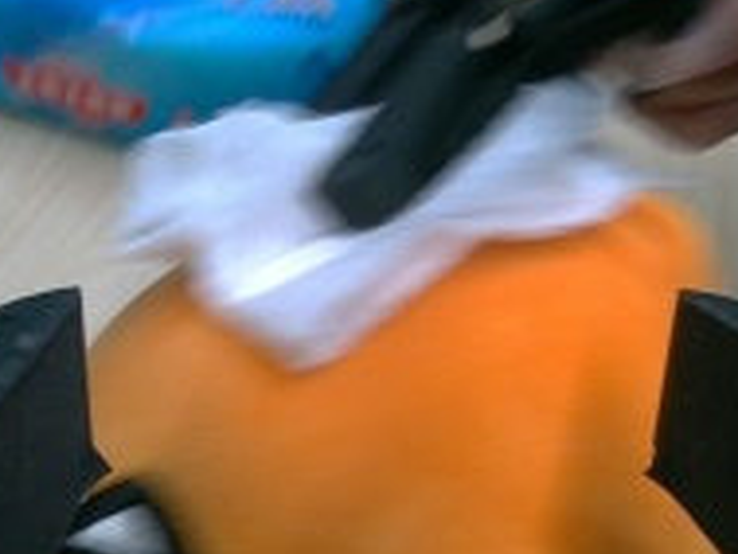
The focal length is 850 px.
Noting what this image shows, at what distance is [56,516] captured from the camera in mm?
83

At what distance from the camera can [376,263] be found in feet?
0.443

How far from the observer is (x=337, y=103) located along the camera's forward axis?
0.502 ft

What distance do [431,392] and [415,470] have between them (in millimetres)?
12

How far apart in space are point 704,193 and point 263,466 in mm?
253

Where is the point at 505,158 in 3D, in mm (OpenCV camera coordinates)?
(23, -20, 148)

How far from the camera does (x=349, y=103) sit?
6.00 inches

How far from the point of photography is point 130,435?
0.428 feet

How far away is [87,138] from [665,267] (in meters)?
0.235

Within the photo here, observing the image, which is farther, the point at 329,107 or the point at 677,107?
the point at 677,107

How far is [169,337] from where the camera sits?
136 millimetres

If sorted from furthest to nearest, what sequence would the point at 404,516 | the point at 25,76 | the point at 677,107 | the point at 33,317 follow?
the point at 25,76 > the point at 677,107 > the point at 404,516 > the point at 33,317

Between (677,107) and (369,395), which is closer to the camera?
(369,395)

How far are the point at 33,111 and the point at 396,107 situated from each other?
216 mm

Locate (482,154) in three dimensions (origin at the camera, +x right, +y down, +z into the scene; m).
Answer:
(0.019, -0.021, 0.149)

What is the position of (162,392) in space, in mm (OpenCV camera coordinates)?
(-33, 18, 132)

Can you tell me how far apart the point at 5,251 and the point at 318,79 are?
11.7 cm

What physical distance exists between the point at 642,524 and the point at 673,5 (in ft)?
0.291

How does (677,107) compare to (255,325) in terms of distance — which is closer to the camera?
(255,325)

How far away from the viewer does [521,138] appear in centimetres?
15.0

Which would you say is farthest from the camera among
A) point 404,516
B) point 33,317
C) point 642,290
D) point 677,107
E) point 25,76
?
point 25,76

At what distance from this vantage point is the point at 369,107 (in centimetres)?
15.3

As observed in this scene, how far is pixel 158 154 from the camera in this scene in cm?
13.4
